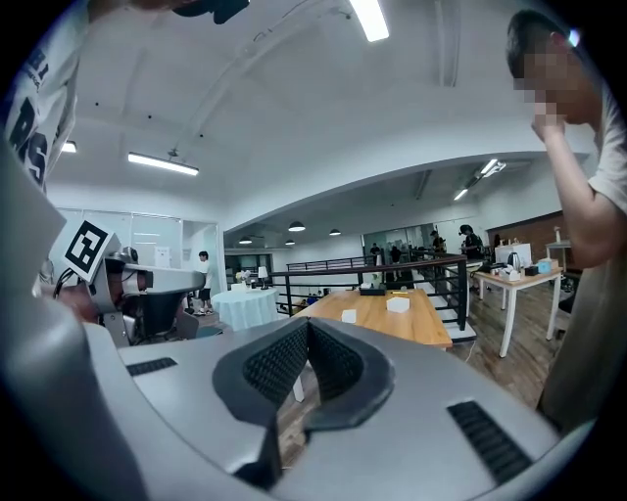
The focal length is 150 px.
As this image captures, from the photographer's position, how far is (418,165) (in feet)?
4.795

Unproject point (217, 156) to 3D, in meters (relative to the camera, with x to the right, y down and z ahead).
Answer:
(-2.150, -2.110, 2.779)

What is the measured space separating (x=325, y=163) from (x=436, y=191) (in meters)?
5.348

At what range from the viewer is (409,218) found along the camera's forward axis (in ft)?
16.956

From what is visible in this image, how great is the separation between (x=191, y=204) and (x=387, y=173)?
4.139 meters

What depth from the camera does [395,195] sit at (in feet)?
17.545

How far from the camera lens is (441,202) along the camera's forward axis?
448.4cm

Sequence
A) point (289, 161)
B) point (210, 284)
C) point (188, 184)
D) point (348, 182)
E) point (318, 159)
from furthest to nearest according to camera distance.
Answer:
point (210, 284)
point (188, 184)
point (289, 161)
point (318, 159)
point (348, 182)

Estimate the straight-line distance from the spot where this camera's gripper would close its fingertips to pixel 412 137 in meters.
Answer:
2.441

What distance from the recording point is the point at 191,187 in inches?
117.57

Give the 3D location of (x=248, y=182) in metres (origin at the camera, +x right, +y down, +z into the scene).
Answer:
(-1.453, -1.526, 3.187)

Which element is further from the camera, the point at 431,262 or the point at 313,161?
the point at 313,161

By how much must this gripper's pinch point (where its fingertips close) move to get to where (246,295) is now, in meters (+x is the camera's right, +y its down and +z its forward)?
(-0.937, 0.656, 1.937)

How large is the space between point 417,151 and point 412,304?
5.985ft

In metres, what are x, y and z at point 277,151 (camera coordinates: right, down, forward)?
(-0.656, -1.949, 2.667)

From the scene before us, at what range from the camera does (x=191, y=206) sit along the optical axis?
9.847ft

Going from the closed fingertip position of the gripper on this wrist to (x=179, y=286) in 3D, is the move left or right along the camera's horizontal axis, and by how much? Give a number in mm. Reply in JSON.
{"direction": "left", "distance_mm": 154}

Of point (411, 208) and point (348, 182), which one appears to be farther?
point (411, 208)

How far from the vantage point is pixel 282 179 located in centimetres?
260.8

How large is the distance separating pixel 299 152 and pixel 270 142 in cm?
88.7

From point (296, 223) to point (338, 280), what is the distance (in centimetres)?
358.2

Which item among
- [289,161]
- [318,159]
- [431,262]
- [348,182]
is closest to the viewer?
[431,262]

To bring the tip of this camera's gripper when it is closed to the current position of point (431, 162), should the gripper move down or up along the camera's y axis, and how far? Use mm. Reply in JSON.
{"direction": "up", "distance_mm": 1086}

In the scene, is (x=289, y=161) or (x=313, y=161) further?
(x=289, y=161)

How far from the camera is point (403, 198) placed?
5.263 metres

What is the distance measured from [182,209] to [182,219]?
0.259 meters

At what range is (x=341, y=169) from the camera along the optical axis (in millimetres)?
2003
